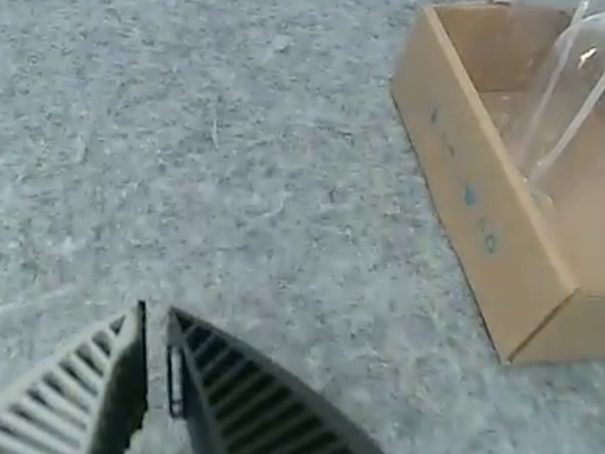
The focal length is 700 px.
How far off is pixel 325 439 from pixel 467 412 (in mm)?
166

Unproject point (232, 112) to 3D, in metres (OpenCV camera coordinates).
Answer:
(-0.032, -0.053, 0.321)

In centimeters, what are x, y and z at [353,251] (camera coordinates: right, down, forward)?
(2.0, 1.0, 28.3)

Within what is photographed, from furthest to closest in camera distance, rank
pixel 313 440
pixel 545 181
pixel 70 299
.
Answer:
pixel 545 181 > pixel 70 299 > pixel 313 440

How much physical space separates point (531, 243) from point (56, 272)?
0.558 ft

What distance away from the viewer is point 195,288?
26.0 cm

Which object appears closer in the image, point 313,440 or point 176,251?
point 313,440

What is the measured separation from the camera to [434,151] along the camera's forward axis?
0.317 meters

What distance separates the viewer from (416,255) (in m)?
0.286

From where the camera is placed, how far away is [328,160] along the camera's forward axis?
31.3 centimetres

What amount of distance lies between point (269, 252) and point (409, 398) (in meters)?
0.075

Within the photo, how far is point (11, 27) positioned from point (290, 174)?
158 millimetres

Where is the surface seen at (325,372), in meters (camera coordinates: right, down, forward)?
(0.008, 0.051, 0.251)

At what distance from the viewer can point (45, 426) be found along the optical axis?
0.093 metres

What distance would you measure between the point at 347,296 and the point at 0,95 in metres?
0.176

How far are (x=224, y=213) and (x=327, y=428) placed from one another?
0.194 metres

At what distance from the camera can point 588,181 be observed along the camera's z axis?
344mm

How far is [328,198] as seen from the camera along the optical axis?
29.9 centimetres

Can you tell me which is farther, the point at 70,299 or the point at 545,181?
the point at 545,181

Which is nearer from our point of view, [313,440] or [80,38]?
[313,440]

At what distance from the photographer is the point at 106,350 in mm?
112

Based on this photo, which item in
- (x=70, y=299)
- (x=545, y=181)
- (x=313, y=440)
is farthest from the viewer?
(x=545, y=181)

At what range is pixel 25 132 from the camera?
0.290 meters
